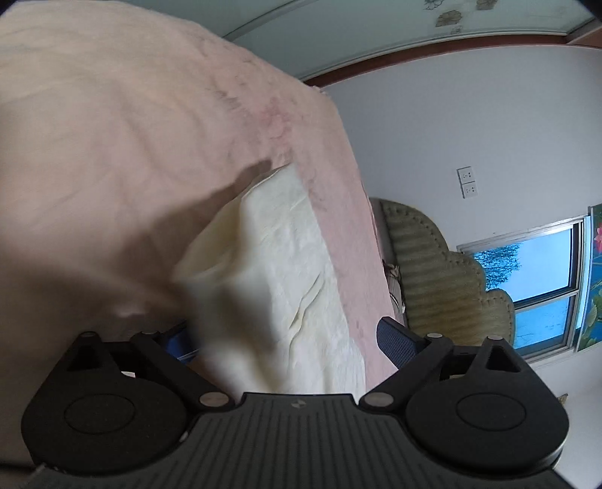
depth to the point at x=394, y=197: 60.7 inches
pink bed cover position in the image: x=112, y=150
